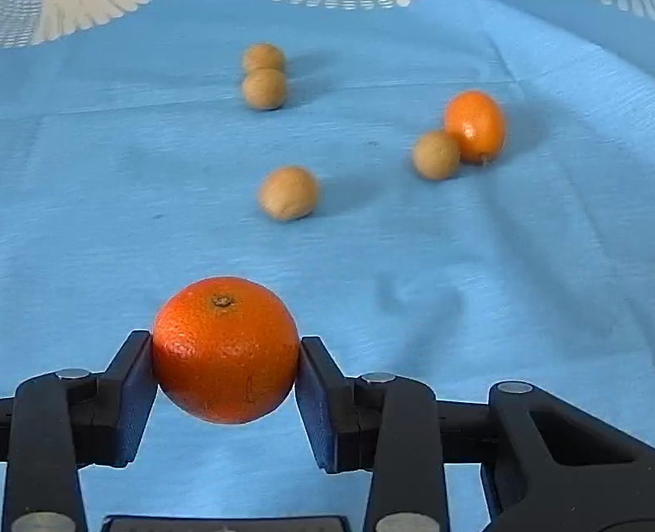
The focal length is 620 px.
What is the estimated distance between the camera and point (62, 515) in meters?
0.060

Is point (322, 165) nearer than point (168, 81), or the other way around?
point (322, 165)

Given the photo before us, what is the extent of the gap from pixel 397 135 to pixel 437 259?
98 mm

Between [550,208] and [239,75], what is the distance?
0.217m

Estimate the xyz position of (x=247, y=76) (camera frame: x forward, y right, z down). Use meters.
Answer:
(0.394, -0.051, -0.125)

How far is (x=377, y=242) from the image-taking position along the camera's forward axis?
11.72 inches

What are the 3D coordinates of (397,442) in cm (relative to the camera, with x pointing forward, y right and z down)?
(8.3, 1.0, 2.4)

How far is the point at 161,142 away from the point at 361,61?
0.149 metres

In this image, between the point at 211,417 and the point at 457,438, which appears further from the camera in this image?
the point at 211,417

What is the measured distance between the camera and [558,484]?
6.9 centimetres

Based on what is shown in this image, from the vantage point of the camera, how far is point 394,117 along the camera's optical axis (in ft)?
1.190

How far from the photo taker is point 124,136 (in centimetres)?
35.5

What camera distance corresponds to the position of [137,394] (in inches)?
4.27

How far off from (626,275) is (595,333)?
4.4 cm

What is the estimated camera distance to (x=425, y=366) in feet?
0.811

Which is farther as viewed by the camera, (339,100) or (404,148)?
(339,100)

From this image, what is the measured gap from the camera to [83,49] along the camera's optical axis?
42.5 centimetres
